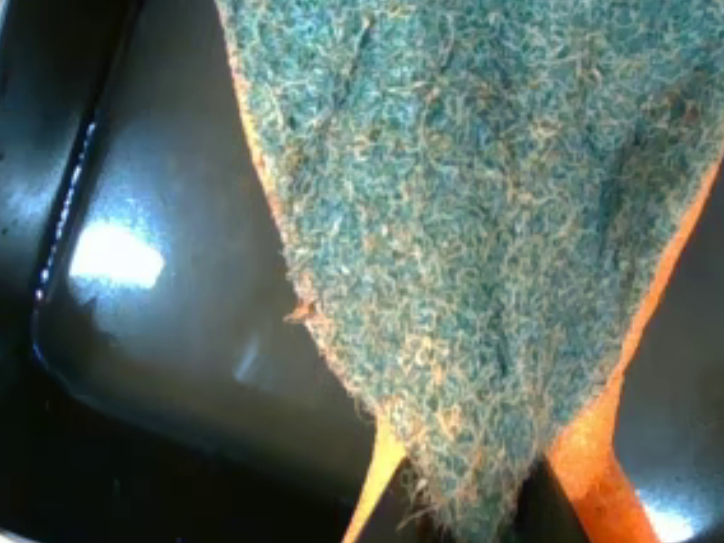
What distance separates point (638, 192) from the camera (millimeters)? 84 mm
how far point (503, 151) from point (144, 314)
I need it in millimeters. 114 mm
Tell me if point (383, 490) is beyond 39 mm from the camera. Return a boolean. True
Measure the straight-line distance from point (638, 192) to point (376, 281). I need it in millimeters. 29 mm
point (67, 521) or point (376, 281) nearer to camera Point (376, 281)
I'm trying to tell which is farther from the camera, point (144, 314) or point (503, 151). Point (144, 314)
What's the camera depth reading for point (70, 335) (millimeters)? 180 mm
